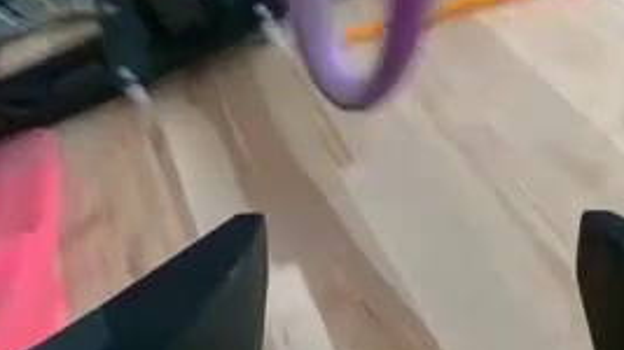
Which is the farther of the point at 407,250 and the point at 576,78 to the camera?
the point at 576,78

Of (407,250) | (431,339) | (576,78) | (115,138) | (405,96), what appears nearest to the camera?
(431,339)

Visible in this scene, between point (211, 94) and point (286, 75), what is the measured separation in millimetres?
55

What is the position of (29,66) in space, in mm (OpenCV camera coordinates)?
(-218, -85, 594)

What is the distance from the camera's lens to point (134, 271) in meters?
0.44

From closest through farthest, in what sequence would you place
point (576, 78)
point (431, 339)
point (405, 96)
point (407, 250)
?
point (431, 339), point (407, 250), point (576, 78), point (405, 96)

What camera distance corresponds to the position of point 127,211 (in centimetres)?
47.9

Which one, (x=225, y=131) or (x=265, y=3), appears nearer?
(x=225, y=131)

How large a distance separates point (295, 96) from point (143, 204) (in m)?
0.12

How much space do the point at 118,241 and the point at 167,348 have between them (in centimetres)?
40.8

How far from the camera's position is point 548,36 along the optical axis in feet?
1.54

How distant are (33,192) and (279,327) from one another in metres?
0.22

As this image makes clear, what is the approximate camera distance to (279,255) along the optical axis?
41.5 cm

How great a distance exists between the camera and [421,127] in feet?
1.47

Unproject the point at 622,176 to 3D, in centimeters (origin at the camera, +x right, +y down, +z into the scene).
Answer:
(15.9, 0.0, 38.0)

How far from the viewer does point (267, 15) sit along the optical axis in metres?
0.56

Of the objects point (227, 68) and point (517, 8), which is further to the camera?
point (227, 68)

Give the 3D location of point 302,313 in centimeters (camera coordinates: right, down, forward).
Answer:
(-0.4, 6.8, 38.5)

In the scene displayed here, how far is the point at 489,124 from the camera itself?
433 millimetres

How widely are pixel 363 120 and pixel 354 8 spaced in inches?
4.91

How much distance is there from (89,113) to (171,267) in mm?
504

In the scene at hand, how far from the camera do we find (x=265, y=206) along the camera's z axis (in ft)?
1.46

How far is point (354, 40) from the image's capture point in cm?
52.9
